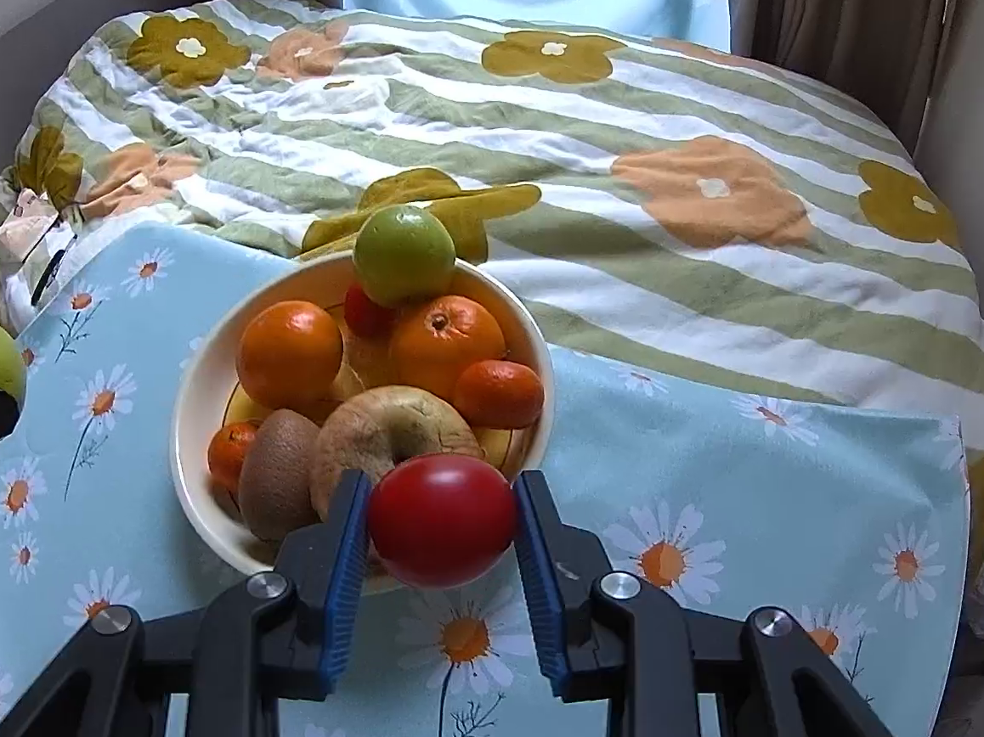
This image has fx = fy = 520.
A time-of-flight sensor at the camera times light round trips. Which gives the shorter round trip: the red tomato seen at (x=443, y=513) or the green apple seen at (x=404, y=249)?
The red tomato

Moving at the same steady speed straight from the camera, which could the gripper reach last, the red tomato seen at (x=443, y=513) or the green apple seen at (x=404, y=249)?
The green apple

